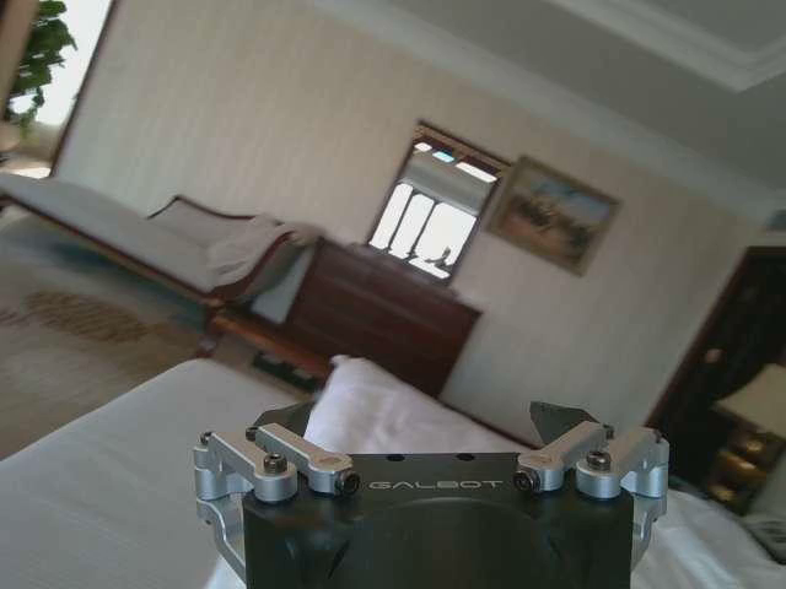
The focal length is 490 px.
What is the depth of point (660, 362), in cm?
355.5
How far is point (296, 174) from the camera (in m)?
3.495
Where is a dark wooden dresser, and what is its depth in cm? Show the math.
Location: (364, 306)
Endpoints: (303, 283), (459, 352)
Apparent size = sqrt((459 - 303)**2 + (352 - 283)**2) = 171 px
Real size ~ 110.6 cm
Distance from the camera = focal length * real size / apparent size = 490 * 110.6 / 171 = 316.9 cm
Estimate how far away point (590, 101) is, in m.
3.297
